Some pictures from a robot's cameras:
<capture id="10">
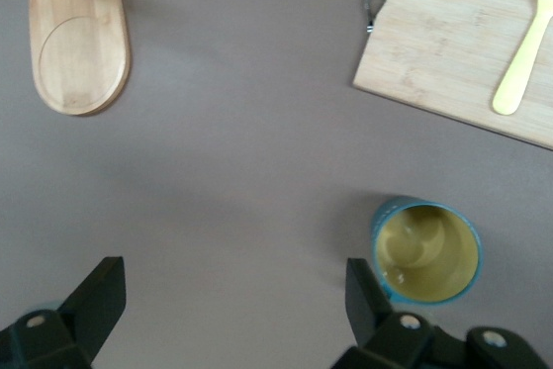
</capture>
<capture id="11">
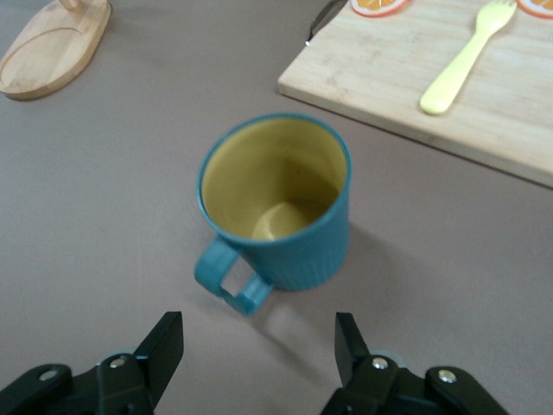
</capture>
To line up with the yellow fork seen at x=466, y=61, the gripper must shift right.
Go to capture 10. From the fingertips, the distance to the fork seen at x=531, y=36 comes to 38 cm.
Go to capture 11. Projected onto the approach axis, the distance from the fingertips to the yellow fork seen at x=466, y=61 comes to 14 cm.
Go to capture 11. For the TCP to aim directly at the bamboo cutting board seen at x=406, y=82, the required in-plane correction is 12 cm right and 16 cm up.
